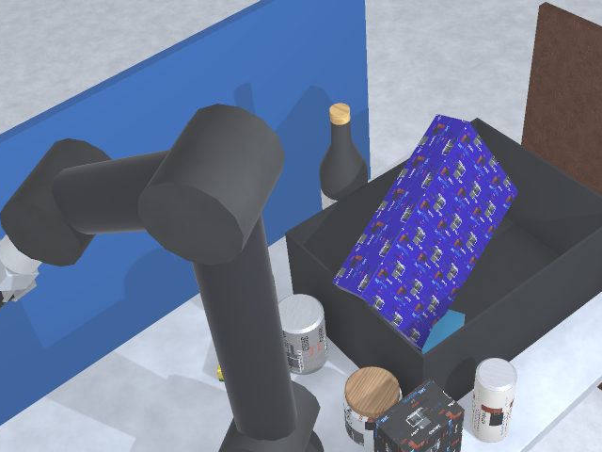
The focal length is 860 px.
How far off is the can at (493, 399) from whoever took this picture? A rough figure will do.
About 1.1 meters
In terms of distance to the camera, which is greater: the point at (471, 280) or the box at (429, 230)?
The point at (471, 280)
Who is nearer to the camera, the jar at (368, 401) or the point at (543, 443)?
The jar at (368, 401)
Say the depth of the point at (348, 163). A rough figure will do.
About 1.3 meters
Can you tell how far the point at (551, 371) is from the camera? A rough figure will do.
About 1.3 meters
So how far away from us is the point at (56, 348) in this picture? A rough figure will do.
About 1.6 meters
